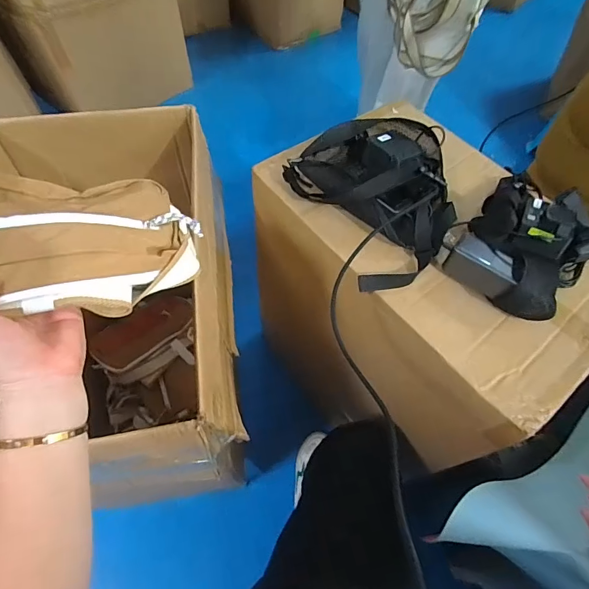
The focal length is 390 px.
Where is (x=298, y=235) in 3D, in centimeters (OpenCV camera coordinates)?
(0.7, -10.4, 68.1)

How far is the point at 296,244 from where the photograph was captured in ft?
2.32

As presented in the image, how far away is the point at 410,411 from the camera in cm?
68.5

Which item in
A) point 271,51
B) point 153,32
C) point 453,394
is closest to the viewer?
point 453,394

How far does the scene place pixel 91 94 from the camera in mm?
1618

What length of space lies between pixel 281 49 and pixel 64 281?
2536 mm

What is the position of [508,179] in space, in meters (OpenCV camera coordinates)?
(0.392, -0.210, 0.705)

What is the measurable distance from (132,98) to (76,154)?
119.5 cm

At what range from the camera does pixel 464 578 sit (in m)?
0.95

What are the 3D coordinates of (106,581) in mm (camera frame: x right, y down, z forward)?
(-440, 672, 917)

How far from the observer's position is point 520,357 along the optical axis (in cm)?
54.6

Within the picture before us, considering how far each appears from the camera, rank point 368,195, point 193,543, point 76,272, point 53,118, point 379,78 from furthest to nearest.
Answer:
1. point 379,78
2. point 193,543
3. point 53,118
4. point 368,195
5. point 76,272

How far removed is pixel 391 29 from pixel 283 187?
0.92 m

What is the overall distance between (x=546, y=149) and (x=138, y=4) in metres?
1.56

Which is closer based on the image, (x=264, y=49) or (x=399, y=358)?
(x=399, y=358)

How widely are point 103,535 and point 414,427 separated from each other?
0.79 metres

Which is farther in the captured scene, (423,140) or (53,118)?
(53,118)

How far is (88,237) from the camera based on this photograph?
0.36m

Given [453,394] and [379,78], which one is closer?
[453,394]

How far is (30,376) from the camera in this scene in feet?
0.99

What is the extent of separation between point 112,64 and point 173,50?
1.009 feet

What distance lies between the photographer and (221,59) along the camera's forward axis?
2.30 meters

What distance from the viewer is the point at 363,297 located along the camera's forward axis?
24.11 inches
